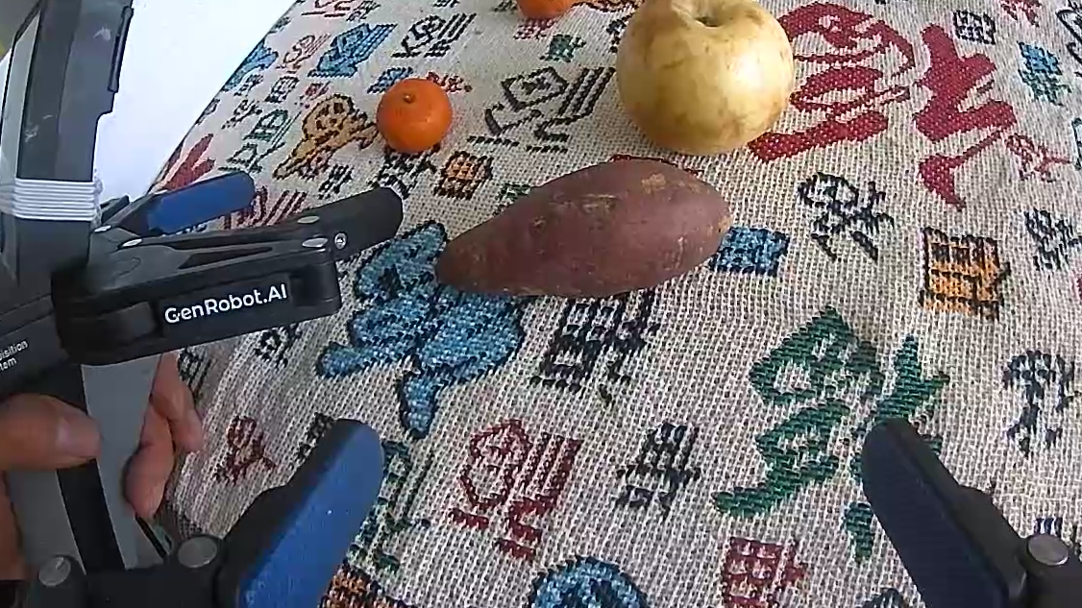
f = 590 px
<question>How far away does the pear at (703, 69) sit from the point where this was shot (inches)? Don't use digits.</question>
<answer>Seven inches.</answer>
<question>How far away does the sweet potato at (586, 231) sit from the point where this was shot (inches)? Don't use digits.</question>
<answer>Six inches.</answer>
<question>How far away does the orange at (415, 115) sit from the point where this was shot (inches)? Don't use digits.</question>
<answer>Nine inches.</answer>
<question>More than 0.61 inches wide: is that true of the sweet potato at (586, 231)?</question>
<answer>Yes.</answer>
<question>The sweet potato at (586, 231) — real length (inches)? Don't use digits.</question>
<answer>Four inches.</answer>
